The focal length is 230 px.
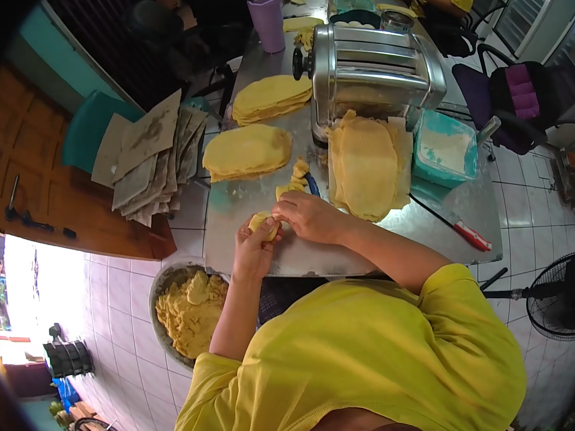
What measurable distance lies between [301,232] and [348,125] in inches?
9.05

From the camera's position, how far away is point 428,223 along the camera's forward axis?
411 mm

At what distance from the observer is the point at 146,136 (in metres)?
0.71

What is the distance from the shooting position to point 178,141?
0.71 m

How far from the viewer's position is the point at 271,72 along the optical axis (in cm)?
61.1

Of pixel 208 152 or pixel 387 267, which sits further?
pixel 208 152

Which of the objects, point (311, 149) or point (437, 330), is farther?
point (311, 149)

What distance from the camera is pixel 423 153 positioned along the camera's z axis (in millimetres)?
444

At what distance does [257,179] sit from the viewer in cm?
49.8

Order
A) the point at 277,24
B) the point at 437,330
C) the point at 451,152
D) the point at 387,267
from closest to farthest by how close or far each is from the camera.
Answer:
the point at 437,330 < the point at 387,267 < the point at 451,152 < the point at 277,24

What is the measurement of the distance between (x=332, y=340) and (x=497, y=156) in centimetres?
162.0

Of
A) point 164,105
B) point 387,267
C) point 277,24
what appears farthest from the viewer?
point 164,105

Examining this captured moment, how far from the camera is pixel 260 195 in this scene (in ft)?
1.58

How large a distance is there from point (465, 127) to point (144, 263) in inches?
67.46

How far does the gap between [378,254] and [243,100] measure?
1.516ft

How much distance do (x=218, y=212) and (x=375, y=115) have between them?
0.40m

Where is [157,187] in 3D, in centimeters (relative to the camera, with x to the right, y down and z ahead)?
(-42.3, -8.9, 64.3)

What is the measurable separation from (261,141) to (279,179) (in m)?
0.09

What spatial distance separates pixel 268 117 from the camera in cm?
52.9

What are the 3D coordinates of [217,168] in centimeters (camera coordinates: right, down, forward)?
(-15.7, -10.3, 48.4)

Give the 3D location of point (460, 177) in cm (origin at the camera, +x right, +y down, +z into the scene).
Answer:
(33.9, -7.7, 34.8)

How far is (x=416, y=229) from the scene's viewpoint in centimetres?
41.5

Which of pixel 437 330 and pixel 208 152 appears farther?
pixel 208 152
